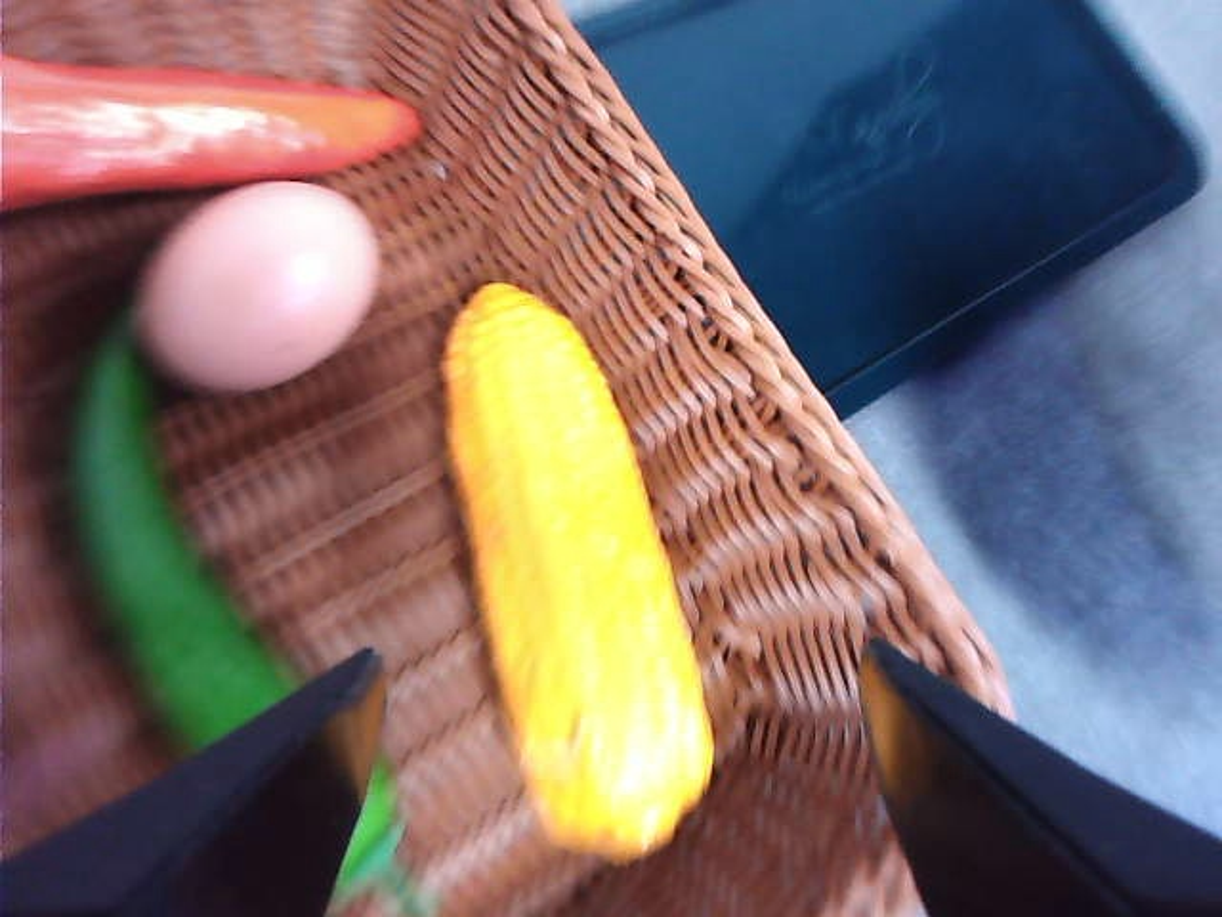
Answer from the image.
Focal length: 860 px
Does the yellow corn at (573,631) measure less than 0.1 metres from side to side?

Yes

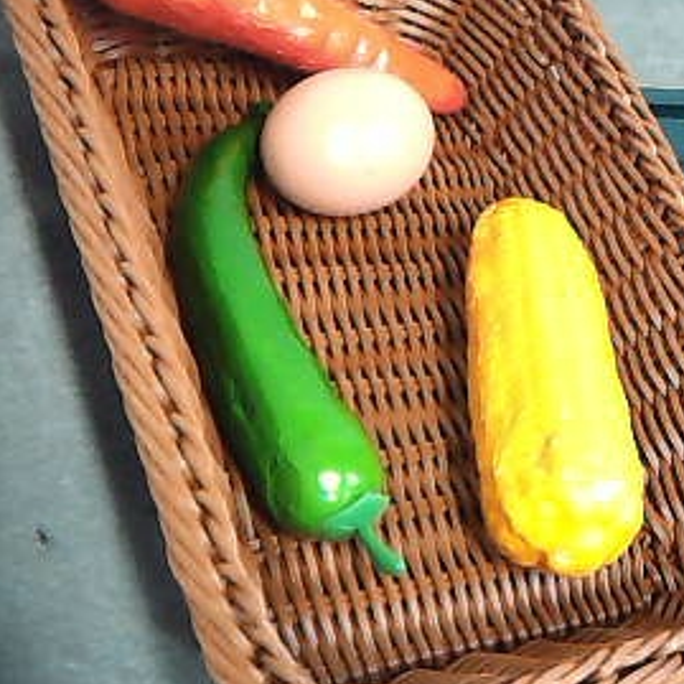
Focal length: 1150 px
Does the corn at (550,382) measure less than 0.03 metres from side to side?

No

